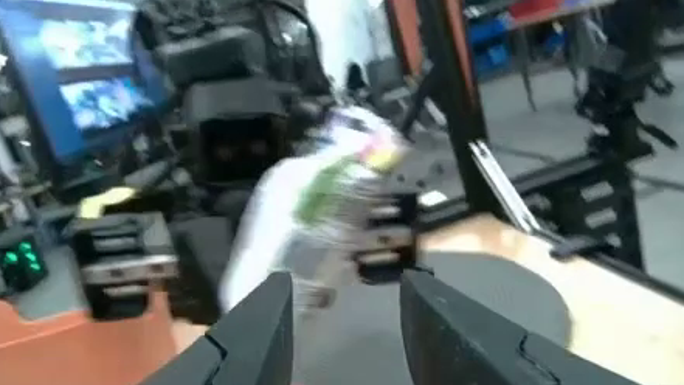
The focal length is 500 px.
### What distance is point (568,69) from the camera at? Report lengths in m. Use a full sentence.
Point (568,69) has a depth from the camera of 5.749 meters.

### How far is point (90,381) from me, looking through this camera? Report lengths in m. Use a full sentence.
The depth of point (90,381) is 0.469 meters.

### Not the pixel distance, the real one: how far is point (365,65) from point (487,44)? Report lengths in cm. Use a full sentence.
As the crow flies, point (365,65) to point (487,44) is 146.9 centimeters.

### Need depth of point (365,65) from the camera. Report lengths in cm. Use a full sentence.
In this image, the depth of point (365,65) is roughly 577.7 centimeters.

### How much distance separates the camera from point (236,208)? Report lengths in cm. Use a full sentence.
From where the picture was taken, point (236,208) is about 25.9 centimeters away.

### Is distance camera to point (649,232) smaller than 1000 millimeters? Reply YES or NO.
NO

